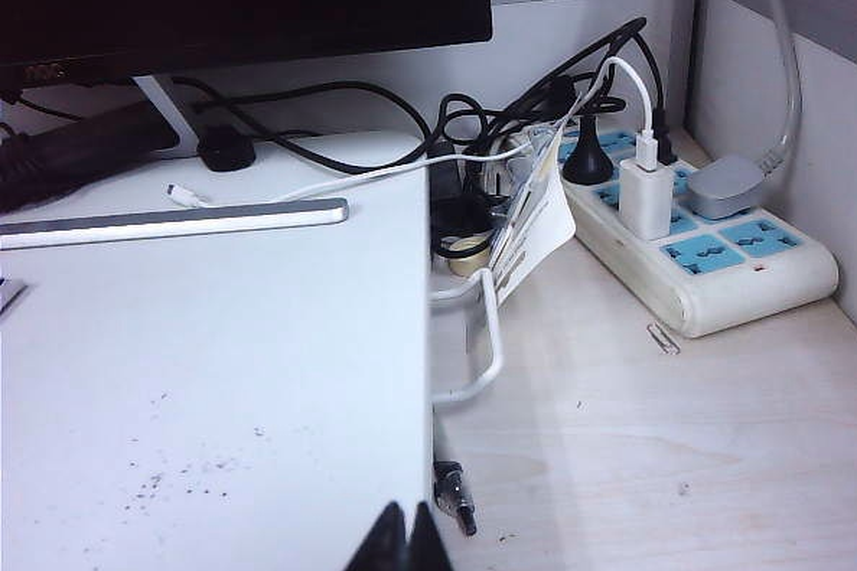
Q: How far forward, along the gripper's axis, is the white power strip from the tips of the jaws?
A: Approx. 24.8 cm.
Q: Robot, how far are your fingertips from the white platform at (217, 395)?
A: Approx. 19.9 cm.
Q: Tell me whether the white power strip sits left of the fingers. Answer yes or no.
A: No.
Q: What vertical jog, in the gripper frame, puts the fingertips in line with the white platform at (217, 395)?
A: 10.7 cm down.
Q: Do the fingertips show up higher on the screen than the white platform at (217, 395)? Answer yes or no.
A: No.
